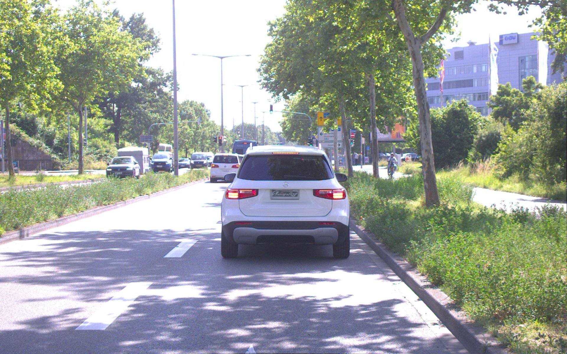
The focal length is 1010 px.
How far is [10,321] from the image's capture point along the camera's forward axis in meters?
9.13

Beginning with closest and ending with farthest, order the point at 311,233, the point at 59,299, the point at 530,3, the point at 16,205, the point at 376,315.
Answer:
1. the point at 376,315
2. the point at 59,299
3. the point at 311,233
4. the point at 16,205
5. the point at 530,3

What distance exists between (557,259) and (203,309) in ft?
15.8

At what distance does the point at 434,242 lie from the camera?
42.9 ft

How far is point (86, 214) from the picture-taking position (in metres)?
22.9

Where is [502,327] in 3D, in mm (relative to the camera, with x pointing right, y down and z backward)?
(1725, 1197, -7891)

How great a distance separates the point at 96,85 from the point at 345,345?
64.6 meters

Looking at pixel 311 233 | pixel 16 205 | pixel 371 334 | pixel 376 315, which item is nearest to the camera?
pixel 371 334

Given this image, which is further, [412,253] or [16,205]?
[16,205]

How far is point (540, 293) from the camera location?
27.6ft

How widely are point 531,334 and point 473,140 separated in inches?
2462

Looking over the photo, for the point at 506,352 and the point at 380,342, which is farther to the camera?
the point at 380,342

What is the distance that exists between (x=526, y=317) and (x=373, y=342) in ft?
4.07

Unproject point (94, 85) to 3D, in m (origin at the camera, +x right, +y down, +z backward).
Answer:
(-12.59, -5.88, -68.03)

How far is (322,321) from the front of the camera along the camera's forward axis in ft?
30.0

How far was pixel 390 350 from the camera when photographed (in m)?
7.86

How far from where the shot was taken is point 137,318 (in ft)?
30.6

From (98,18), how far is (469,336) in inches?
2564

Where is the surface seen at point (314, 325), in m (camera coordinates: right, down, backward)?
(0.28, 1.33, -8.87)

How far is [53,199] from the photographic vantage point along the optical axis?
22.2 m

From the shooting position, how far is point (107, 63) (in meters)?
69.1

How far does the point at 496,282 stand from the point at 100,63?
6150cm

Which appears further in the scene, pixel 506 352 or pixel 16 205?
pixel 16 205
